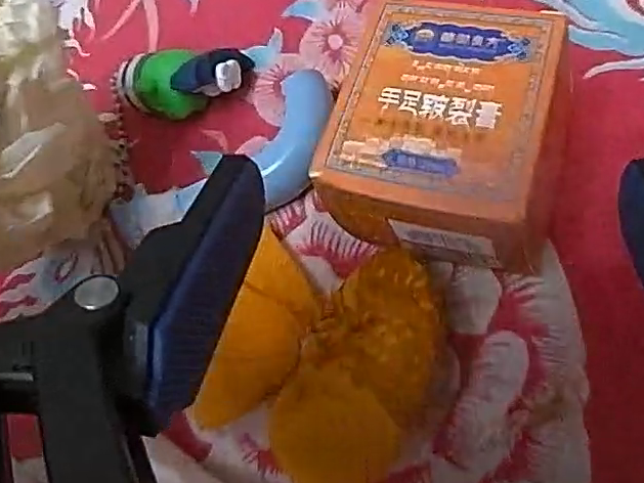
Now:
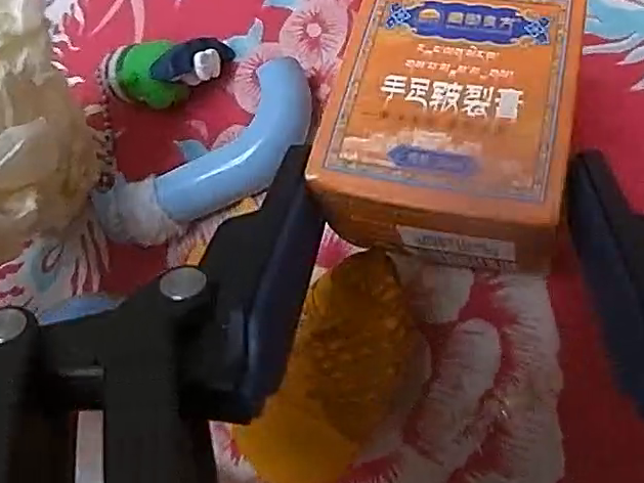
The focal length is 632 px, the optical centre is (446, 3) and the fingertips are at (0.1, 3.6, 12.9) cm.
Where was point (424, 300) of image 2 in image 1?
[455, 312]
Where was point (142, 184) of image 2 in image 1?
[164, 196]
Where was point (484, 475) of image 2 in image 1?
[513, 482]
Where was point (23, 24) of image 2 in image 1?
[37, 31]
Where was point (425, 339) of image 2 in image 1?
[454, 350]
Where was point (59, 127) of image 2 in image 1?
[75, 134]
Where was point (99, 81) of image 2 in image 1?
[114, 89]
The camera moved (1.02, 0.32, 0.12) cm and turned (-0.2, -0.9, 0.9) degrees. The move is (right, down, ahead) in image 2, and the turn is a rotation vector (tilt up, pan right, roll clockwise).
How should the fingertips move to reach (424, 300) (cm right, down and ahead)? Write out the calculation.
In image 1: (455, 312)
Lens distortion: significant, but it mostly cancels in the depth
With the camera's turn undone = (455, 312) rotated by (0.2, 0.9, -0.9) degrees = (470, 309)
Parallax in x = 470 - 424 = 46 px
Pixels from centre = 470 - 446 = 24 px
Depth = (focal length × move right - pixels from centre × move ahead) / parallax = (632 × 1.02 - 24 × 0.12) / 46 = (644.64 - 2.88) / 46 = 641.76 / 46 = 14.0 cm
Right of the camera ≈ -0.5 cm
Down from the camera ≈ 7.2 cm
From the fingertips = (right, down, depth) - fingertips = (-0.5, 7.2, 14.0) - (0.1, 3.6, 12.9) = (-0.6, 3.6, 1.1) cm
Is that point where the fingertips would close? no
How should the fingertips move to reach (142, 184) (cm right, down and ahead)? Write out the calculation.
In image 1: (164, 196)
Lens distortion: too large to triangulate
Estimated depth ≈ 15.2 cm
Right of the camera ≈ -8.2 cm
Down from the camera ≈ 4.9 cm
From the fingertips = (right, down, depth) - fingertips = (-8.2, 4.9, 15.2) - (0.1, 3.6, 12.9) = (-8.3, 1.3, 2.3) cm
Is that point where the fingertips would close? no
